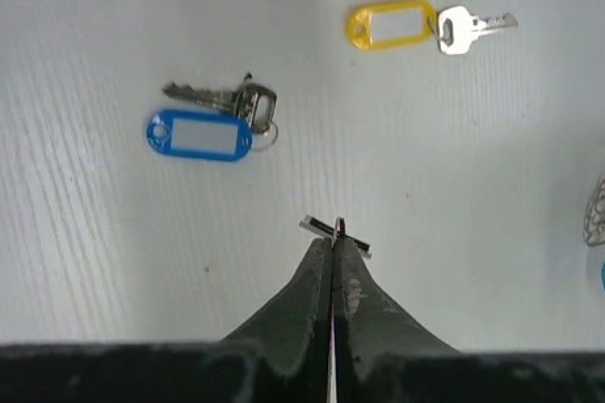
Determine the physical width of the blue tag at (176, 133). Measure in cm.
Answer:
2.1 cm
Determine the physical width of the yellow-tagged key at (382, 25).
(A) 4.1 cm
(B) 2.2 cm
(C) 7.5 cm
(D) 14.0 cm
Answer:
(B)
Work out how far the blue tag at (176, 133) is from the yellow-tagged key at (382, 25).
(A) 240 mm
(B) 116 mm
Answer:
(B)
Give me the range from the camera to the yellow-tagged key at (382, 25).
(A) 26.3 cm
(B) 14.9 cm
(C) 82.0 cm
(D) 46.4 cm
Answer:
(A)
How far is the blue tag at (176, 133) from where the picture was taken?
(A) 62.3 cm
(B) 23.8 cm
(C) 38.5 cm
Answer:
(B)
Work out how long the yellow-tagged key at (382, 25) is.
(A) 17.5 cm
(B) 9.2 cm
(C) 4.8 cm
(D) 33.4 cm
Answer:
(C)
